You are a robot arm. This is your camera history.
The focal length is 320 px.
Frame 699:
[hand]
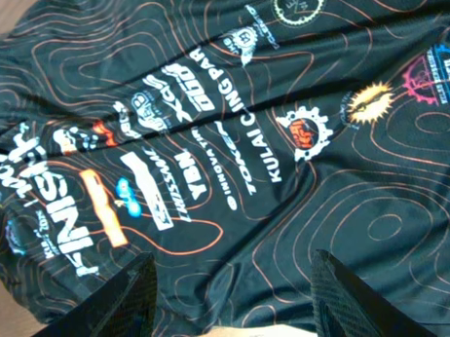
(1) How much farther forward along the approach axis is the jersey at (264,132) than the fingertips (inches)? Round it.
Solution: Around 8 in
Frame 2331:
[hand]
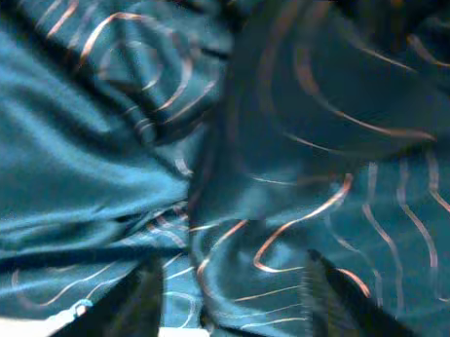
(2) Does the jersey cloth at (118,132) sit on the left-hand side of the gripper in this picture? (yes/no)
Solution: Yes
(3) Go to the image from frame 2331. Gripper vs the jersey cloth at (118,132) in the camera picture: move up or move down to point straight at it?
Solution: Up
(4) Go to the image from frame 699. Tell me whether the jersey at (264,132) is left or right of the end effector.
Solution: Right
